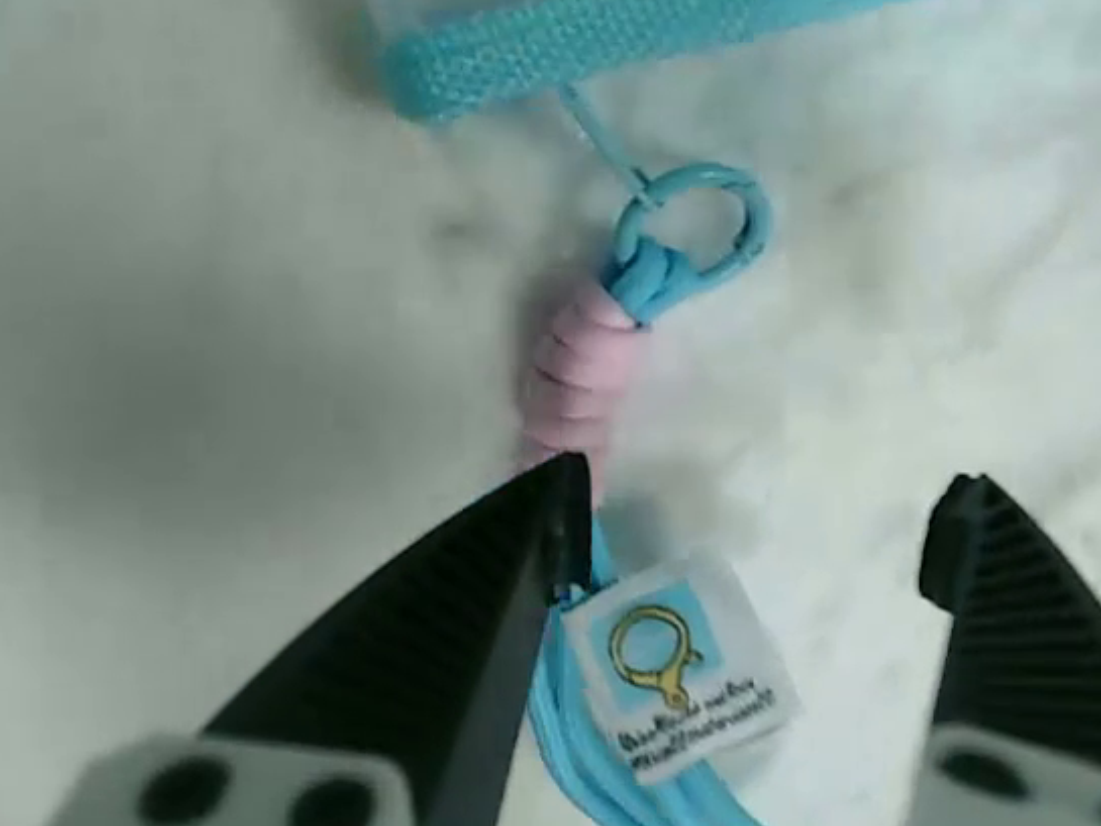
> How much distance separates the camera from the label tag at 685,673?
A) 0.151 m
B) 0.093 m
A) 0.151 m
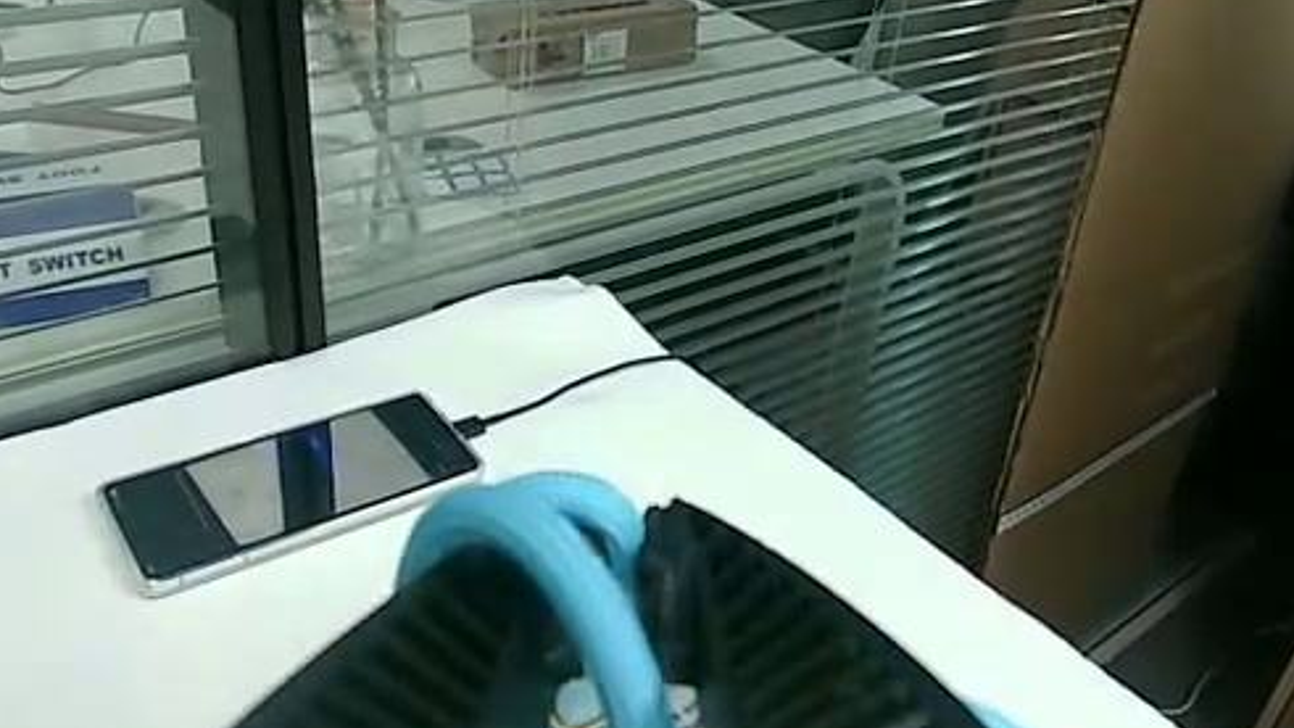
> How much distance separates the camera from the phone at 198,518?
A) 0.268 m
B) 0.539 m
B) 0.539 m
